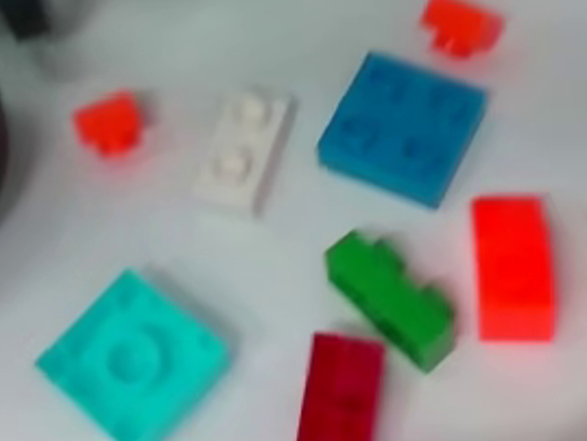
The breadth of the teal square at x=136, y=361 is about 1.3 inches.
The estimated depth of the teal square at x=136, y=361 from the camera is 11.5 inches.
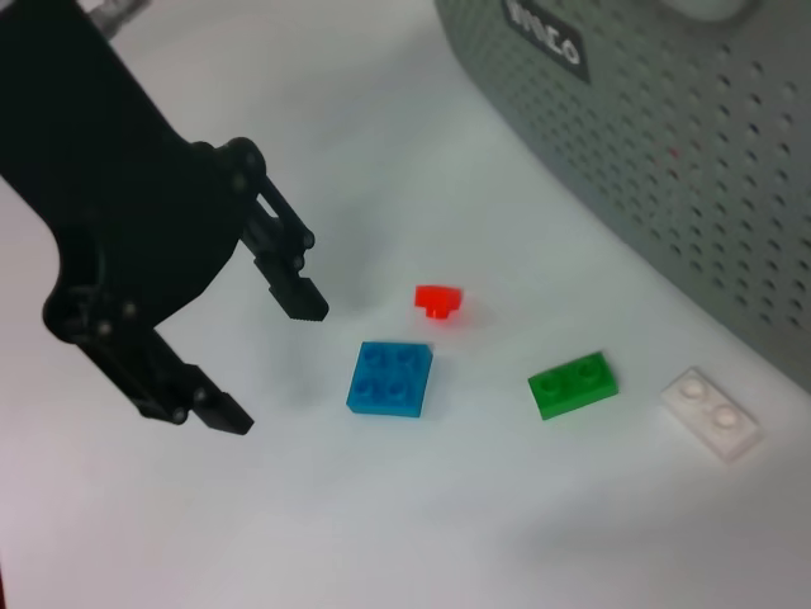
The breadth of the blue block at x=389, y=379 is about 1.2 inches.
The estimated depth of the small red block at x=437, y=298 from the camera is 13.2 inches.
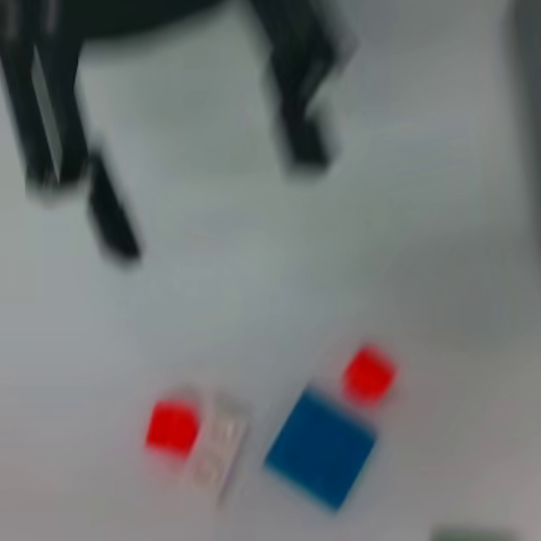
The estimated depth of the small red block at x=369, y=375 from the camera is 13.3 inches.
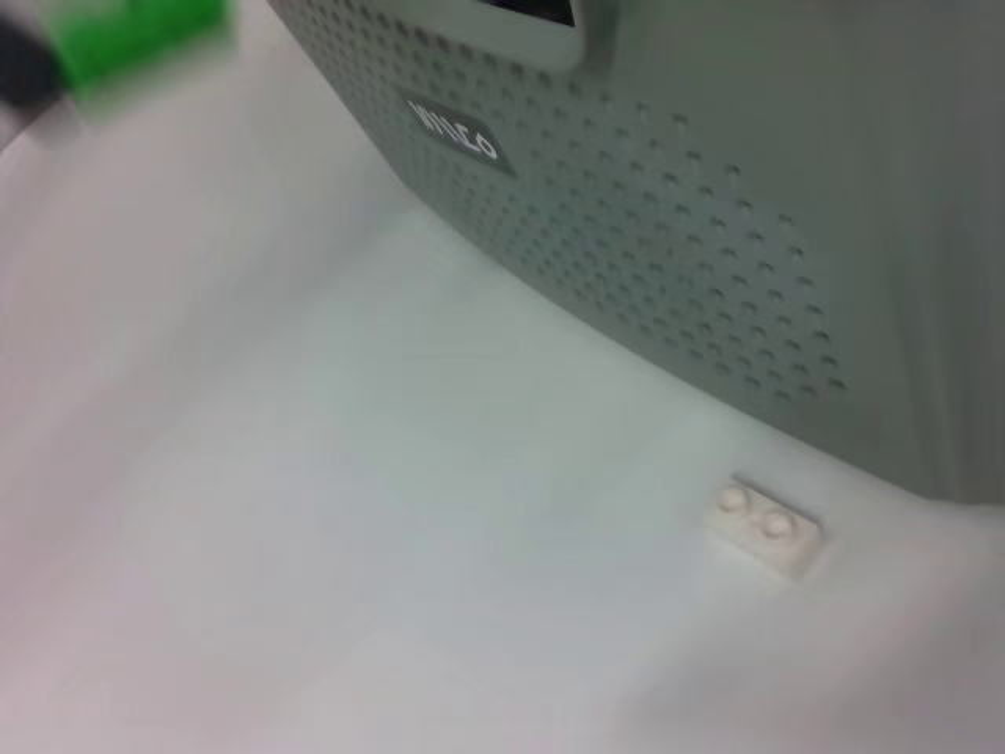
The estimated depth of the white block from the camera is 11.1 inches.
